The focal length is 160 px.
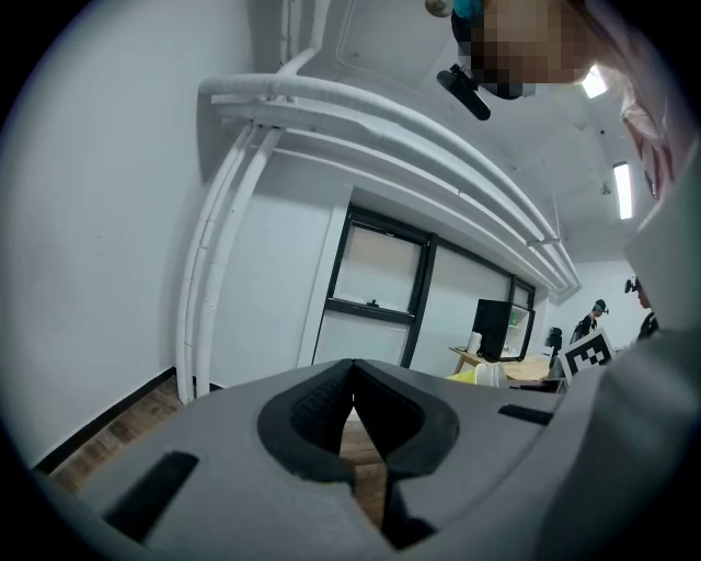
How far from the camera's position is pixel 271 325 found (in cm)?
100.8

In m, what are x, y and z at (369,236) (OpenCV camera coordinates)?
(0.172, -0.388, 1.499)

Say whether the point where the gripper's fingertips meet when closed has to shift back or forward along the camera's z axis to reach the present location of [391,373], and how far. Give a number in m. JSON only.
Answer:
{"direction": "back", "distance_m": 0.023}

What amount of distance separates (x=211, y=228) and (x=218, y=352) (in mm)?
830

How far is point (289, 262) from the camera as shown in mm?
1041

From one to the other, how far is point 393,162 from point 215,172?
1.402 m

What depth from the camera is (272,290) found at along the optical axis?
39.92 inches

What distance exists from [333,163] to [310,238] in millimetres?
619

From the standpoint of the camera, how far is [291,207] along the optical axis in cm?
104.6

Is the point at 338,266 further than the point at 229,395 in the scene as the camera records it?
Yes

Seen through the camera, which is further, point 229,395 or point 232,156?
point 232,156

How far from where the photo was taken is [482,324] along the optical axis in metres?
1.204

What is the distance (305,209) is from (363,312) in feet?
3.115

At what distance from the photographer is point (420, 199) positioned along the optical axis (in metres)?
1.257

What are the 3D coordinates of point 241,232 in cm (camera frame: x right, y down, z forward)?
(-73.2, -30.3, 97.3)

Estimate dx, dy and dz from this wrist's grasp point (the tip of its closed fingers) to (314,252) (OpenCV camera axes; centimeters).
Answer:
(-24.7, -22.2, 96.6)

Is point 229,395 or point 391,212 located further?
point 391,212

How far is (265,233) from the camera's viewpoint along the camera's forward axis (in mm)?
1009

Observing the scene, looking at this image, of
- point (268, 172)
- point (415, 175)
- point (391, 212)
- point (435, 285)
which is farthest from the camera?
point (435, 285)

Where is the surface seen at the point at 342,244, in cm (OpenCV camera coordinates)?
(-7.4, -28.4, 140.1)

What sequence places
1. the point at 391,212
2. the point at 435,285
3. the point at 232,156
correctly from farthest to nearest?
1. the point at 435,285
2. the point at 391,212
3. the point at 232,156

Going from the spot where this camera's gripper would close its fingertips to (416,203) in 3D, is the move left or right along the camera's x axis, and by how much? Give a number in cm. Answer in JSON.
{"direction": "right", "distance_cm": 53.4}

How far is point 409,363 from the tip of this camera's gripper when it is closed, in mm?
1673

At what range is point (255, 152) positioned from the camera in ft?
2.648

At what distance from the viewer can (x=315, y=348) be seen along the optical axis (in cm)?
136.0

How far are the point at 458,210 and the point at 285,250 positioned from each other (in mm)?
1546

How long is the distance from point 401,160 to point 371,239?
0.712 meters
